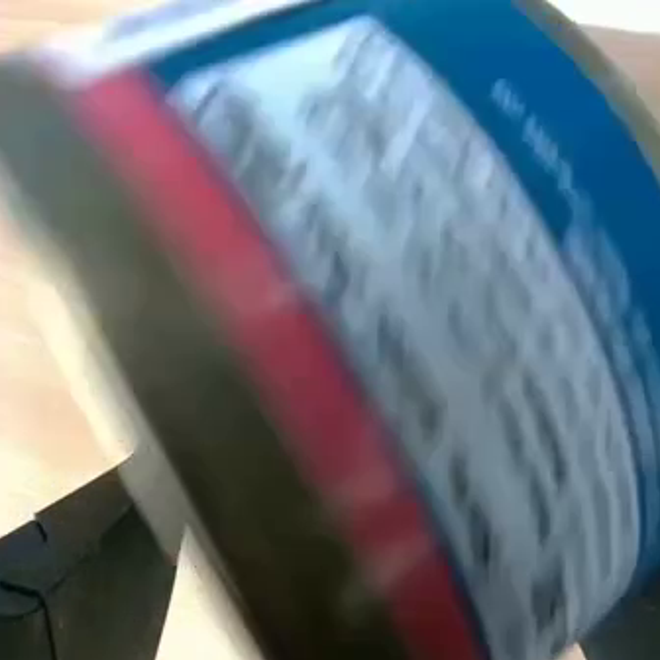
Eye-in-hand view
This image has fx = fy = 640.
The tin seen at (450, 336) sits 6.1 centimetres from the gripper's fingertips.
